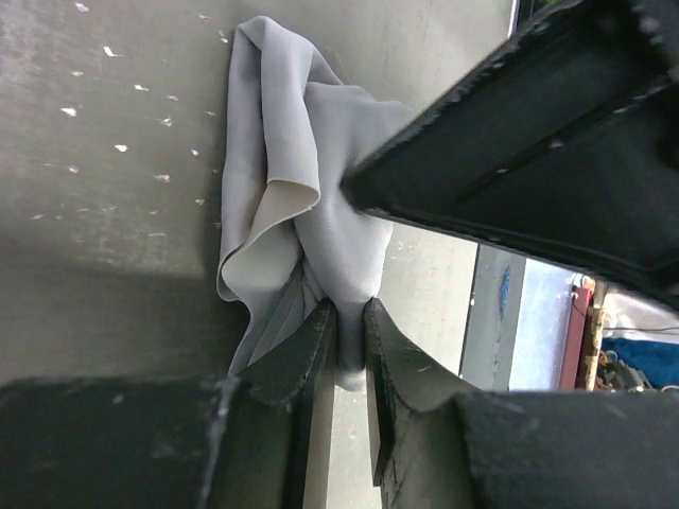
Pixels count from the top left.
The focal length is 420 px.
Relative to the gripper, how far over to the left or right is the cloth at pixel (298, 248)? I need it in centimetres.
1.6 cm to the left

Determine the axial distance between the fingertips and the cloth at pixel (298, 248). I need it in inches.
0.2 in

